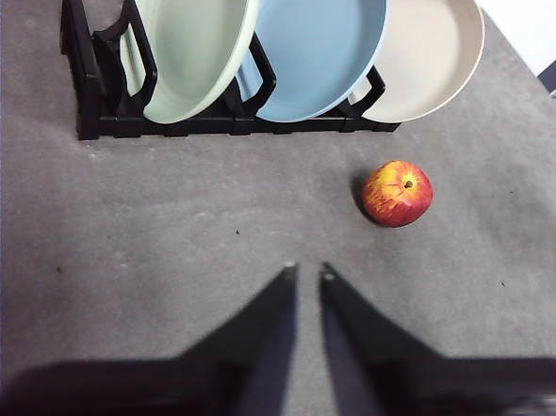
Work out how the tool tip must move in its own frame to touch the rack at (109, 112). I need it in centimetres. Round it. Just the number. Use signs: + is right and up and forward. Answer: -18, 0, 27
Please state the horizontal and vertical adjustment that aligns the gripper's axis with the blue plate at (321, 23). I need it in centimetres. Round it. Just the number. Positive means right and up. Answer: 1, 8
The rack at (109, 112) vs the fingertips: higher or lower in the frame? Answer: higher
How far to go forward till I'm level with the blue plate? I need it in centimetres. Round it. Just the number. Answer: 39
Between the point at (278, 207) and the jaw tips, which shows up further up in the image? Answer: the point at (278, 207)
